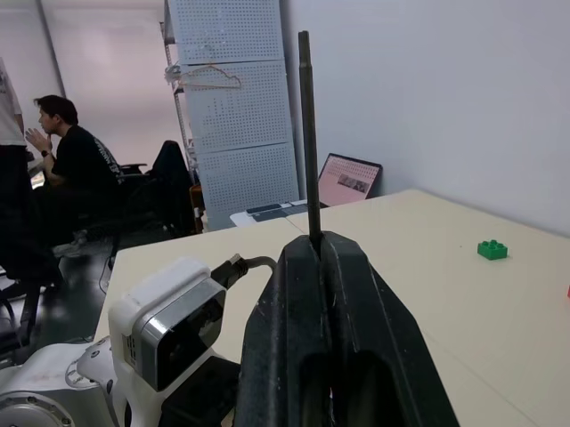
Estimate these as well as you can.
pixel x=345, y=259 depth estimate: 0.077 m.
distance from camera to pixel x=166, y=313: 0.136 m.
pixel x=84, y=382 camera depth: 0.194 m.
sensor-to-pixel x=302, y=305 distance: 0.067 m.
